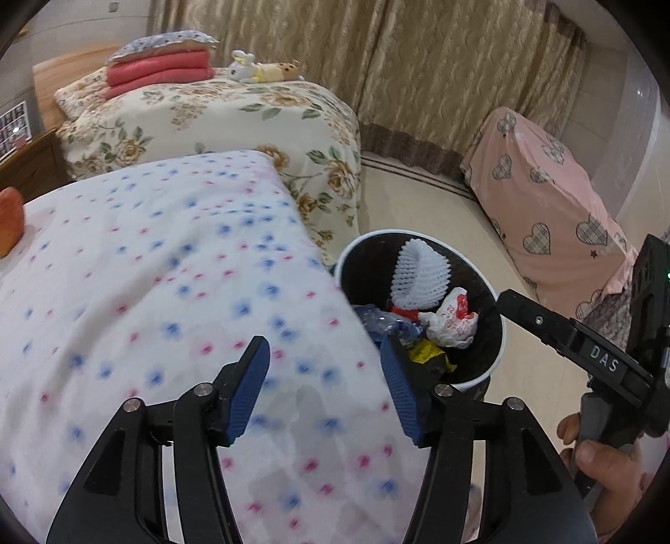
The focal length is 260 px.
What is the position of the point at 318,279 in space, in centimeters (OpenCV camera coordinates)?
(-0.3, 0.3, 20.2)

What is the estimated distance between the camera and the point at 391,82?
1402 millimetres

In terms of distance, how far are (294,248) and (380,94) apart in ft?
6.058

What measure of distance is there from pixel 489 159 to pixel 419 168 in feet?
1.953

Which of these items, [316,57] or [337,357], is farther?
[316,57]

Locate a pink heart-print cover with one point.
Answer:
[544,201]

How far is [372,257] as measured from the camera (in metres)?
0.307

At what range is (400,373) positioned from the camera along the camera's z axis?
0.088 meters

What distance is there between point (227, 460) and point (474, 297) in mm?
305

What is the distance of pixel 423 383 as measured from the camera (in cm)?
7.8

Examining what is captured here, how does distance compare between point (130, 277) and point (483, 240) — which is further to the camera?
point (483, 240)

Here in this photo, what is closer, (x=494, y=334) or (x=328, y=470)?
(x=328, y=470)

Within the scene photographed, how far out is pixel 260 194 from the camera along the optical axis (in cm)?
26.9

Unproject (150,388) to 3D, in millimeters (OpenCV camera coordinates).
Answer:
(-103, 68, 119)

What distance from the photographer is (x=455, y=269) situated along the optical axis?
30.3 cm

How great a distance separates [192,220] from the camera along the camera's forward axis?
0.221 m

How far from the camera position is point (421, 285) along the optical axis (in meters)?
0.276

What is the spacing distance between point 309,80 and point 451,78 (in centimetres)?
104.2

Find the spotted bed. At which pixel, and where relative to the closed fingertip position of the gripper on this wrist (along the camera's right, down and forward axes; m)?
[167, 268], offset (-0.124, -0.040, 0.050)
